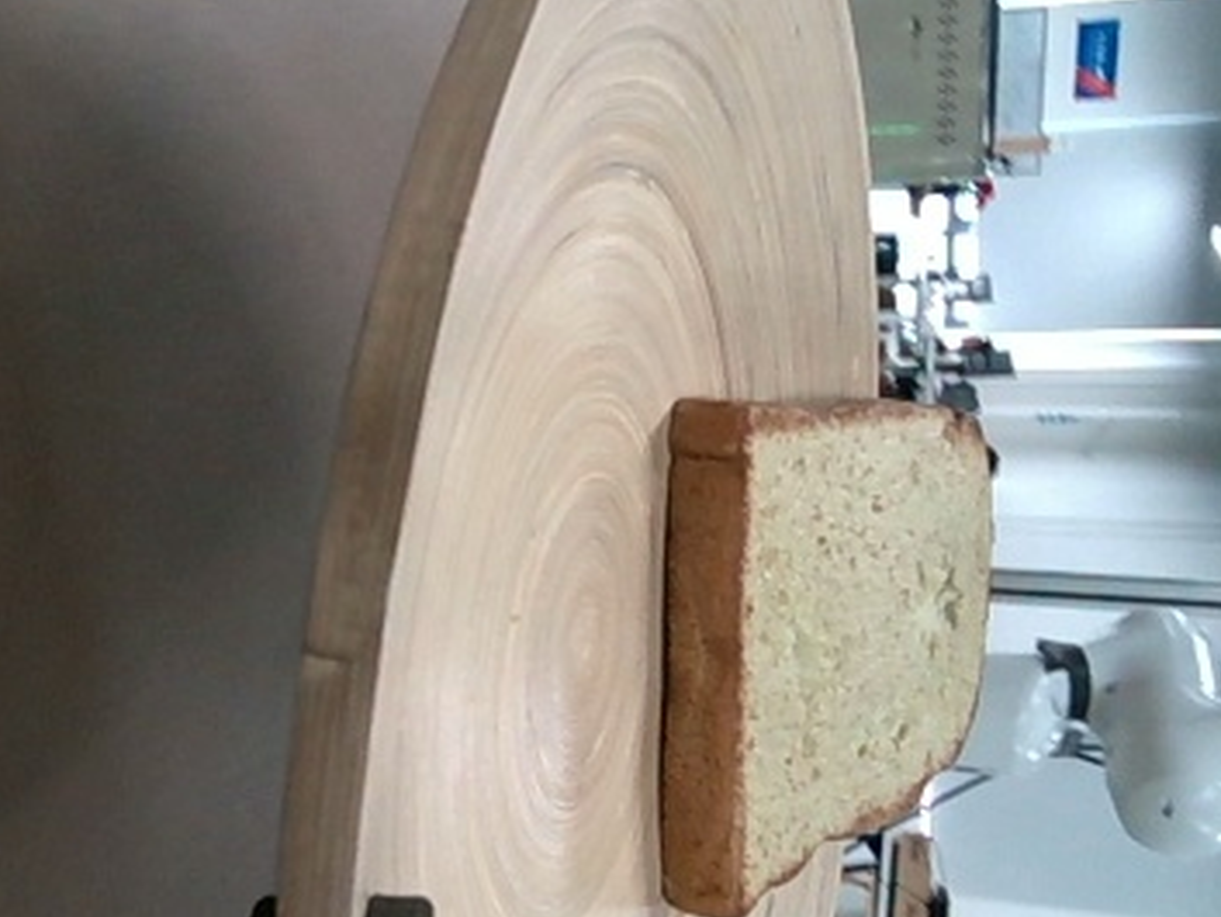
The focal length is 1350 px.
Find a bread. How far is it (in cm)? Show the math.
Pixel: (831, 531)
Edges: (823, 837), (830, 404)
Size in pixels = √((830 - 823)² + (837 - 404)²) = 433 px
Actual size ≈ 10.1 cm
Distance = focal length · actual size / size in pixels = 1350 · 10.1 / 433 = 31.5 cm
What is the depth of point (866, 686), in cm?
32.2
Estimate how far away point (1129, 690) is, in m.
1.14
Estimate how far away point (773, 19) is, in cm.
26.3
